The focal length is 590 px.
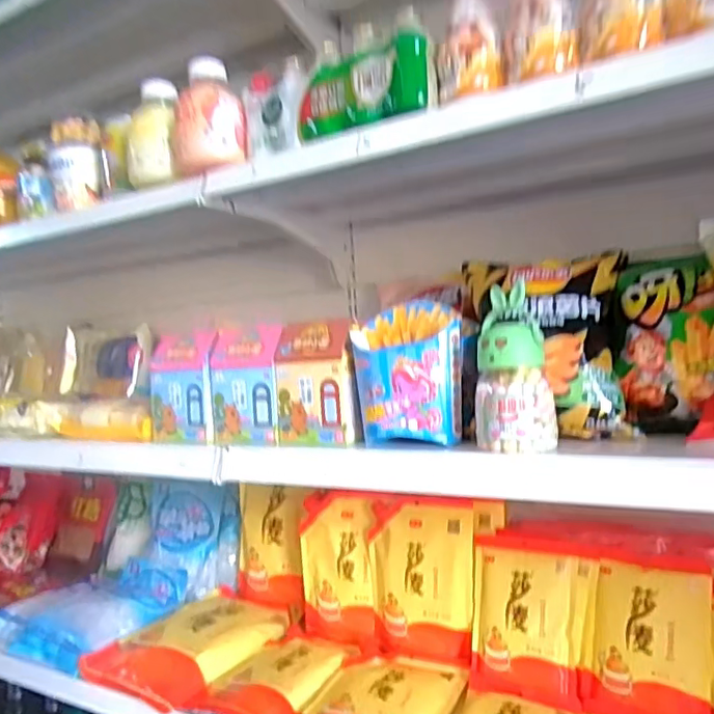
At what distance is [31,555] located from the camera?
1.220 meters

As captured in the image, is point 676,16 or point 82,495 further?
point 82,495

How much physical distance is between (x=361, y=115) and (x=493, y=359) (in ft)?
0.834

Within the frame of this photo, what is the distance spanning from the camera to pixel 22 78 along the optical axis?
128.5 centimetres

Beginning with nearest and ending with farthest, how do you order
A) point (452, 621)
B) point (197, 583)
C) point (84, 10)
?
point (452, 621) < point (197, 583) < point (84, 10)

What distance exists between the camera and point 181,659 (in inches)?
28.56

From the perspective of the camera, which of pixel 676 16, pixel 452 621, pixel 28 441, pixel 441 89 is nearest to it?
pixel 676 16

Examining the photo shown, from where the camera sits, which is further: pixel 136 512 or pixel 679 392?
pixel 136 512

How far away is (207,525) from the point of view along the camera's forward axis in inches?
37.25

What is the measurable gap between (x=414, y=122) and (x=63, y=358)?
2.893 feet

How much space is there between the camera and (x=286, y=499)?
91.7 cm

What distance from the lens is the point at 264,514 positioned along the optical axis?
3.055 ft

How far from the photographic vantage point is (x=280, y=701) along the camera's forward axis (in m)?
0.635

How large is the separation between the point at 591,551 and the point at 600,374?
24.4cm

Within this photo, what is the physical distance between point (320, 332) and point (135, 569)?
2.031ft

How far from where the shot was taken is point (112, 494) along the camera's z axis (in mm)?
1167

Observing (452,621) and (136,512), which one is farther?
(136,512)

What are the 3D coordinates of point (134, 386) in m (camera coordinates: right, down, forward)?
(-0.366, 0.049, 0.974)

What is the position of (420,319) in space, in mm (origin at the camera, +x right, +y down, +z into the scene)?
(66, -39, 608)

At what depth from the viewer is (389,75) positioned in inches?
20.80

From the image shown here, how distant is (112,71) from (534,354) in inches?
50.09

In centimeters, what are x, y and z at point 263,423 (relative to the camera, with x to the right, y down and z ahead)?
(-10.5, 7.5, 66.1)

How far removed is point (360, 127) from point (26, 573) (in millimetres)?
1147
